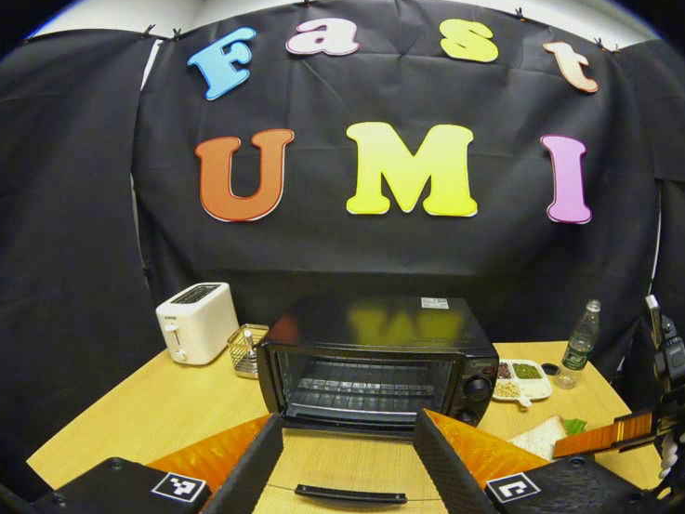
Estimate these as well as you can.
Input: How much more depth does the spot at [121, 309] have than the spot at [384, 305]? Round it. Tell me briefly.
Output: by 10in
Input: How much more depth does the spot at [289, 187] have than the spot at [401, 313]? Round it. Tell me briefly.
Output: by 11in
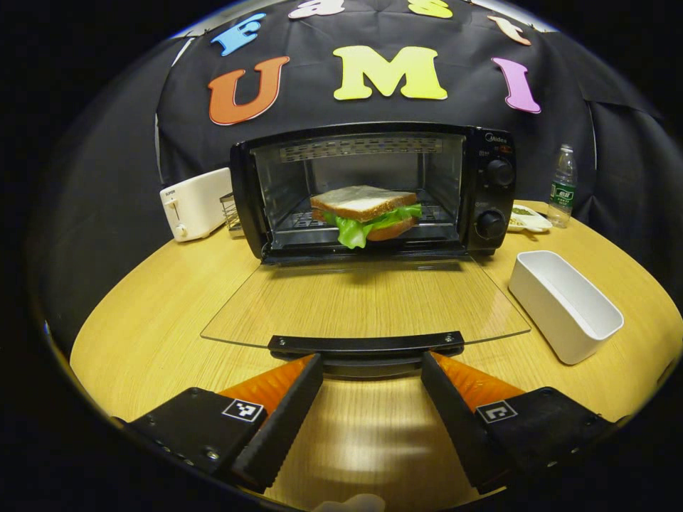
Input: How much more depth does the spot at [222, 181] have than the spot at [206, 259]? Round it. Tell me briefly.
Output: by 6in
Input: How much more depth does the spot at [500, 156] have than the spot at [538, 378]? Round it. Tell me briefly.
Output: by 3in
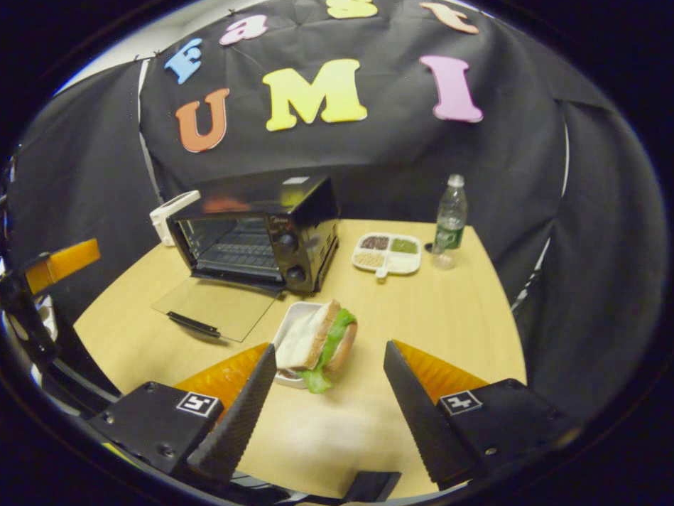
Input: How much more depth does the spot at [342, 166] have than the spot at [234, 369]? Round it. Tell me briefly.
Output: by 25in
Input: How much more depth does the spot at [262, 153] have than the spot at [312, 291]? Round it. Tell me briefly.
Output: by 11in
